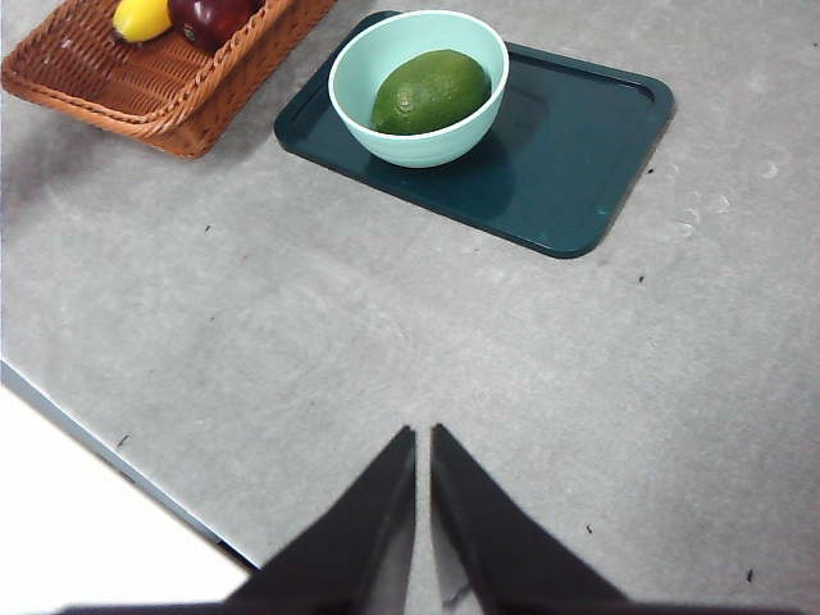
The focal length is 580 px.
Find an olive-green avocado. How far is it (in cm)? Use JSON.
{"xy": [431, 91], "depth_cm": 37.9}
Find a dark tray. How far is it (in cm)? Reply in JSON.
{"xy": [564, 154], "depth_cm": 40.2}
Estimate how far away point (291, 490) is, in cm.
32.3
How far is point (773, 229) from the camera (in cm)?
35.6
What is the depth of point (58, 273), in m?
0.422
